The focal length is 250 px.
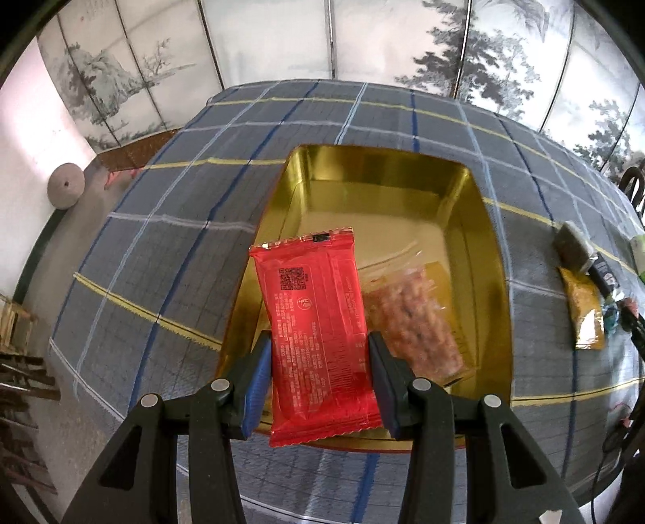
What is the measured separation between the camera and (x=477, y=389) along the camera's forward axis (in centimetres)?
14.5

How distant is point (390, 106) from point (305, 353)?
43.3cm

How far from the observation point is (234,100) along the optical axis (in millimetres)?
417

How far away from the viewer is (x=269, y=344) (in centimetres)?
10.7

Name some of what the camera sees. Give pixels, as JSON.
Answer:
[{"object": "blurred clear snack bag", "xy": [415, 323]}]

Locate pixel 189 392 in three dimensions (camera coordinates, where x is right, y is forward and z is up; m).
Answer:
(-0.103, 0.157, -0.092)

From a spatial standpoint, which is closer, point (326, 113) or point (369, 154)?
point (369, 154)

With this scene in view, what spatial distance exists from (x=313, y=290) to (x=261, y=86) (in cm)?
56.9

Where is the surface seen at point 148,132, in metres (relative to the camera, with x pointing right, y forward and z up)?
(-1.061, 1.062, 0.873)

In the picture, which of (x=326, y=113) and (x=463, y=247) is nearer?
(x=463, y=247)

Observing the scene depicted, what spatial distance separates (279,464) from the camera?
13.1 centimetres

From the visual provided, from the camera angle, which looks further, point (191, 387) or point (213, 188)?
point (213, 188)

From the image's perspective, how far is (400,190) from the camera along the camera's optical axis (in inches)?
9.54

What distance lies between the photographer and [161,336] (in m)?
0.181

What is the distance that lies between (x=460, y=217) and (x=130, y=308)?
0.350 m

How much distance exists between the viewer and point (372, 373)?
9.9cm

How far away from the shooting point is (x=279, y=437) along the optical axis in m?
0.093
